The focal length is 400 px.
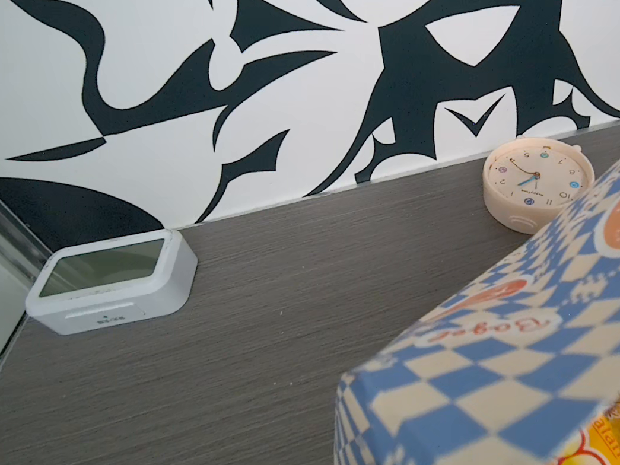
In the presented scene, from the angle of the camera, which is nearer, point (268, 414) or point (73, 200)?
point (268, 414)

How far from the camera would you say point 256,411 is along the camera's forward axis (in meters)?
0.370

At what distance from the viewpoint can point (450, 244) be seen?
418 mm

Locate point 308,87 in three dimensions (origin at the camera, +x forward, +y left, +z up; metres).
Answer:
(0.483, -0.001, 0.164)

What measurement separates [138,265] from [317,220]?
18.7 cm

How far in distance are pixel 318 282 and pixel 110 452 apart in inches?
8.11

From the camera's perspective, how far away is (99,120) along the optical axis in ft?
1.677

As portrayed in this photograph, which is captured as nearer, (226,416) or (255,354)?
(226,416)

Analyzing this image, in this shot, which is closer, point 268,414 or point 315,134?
point 268,414

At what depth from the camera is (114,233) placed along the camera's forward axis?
613mm

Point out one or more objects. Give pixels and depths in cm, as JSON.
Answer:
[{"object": "round clock", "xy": [540, 182], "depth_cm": 40.1}]

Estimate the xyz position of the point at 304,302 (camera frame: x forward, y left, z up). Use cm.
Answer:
(42.9, 0.0, -6.6)

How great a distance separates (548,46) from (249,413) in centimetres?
50.9

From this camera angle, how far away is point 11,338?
0.602m

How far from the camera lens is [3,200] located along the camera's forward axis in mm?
578

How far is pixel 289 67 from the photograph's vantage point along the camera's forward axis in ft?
1.538

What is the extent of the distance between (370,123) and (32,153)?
38.0 cm

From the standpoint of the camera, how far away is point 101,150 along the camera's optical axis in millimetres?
536
